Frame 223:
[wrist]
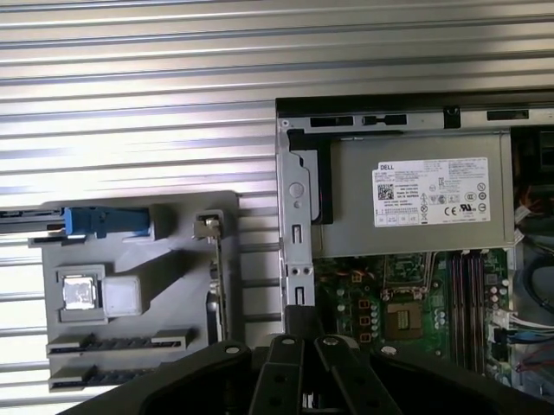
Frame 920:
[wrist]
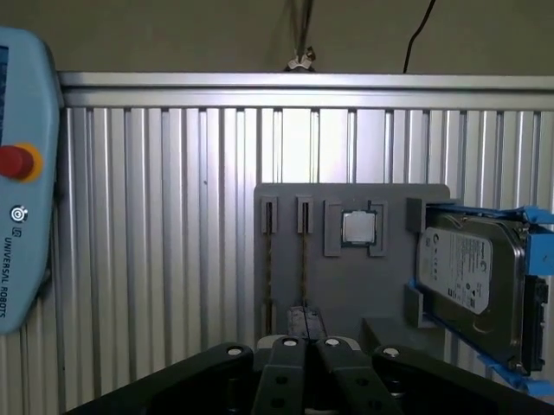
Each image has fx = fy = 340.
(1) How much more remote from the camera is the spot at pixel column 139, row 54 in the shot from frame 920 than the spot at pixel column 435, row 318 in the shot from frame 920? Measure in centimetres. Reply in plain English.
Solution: 69.7 cm, approximately.
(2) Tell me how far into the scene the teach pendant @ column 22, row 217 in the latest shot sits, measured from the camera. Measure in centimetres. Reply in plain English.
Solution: It's roughly 32.5 cm from the lens.
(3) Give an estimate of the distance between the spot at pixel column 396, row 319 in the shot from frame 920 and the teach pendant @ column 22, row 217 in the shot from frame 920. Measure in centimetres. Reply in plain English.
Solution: Roughly 39.1 cm.
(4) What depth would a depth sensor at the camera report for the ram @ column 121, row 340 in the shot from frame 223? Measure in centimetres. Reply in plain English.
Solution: I'd say 36.9 cm.
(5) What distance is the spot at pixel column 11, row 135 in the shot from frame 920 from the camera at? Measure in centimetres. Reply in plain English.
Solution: About 32.1 cm from the camera.
